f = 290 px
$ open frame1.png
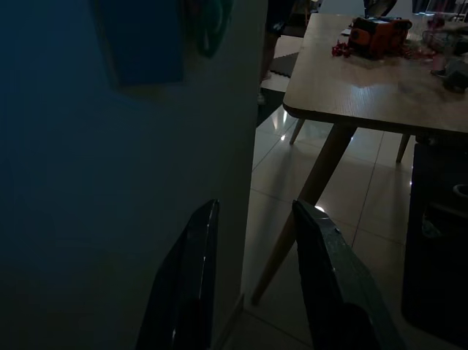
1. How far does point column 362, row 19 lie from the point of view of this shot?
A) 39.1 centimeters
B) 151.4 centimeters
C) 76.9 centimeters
C) 76.9 centimeters
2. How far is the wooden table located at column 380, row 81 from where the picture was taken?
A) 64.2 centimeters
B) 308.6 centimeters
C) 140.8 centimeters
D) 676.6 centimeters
A) 64.2 centimeters
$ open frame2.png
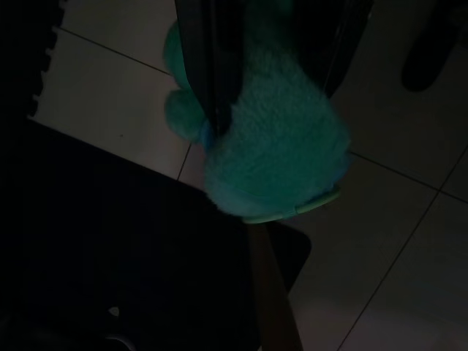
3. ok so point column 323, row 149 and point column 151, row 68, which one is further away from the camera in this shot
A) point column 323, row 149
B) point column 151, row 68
B) point column 151, row 68
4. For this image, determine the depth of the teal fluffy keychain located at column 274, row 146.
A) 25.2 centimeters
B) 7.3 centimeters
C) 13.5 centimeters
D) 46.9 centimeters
B) 7.3 centimeters
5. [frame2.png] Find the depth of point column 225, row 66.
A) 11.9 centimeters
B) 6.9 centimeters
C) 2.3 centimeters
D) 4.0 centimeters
B) 6.9 centimeters
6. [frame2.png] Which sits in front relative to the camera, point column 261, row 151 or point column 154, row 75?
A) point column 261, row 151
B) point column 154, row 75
A) point column 261, row 151
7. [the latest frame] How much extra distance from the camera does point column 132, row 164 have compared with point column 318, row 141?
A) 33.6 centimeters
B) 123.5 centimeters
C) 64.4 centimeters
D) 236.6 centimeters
C) 64.4 centimeters
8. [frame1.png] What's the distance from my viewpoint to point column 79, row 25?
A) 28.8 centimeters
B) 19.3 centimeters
B) 19.3 centimeters
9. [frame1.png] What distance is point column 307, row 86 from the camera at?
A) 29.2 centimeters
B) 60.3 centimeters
B) 60.3 centimeters
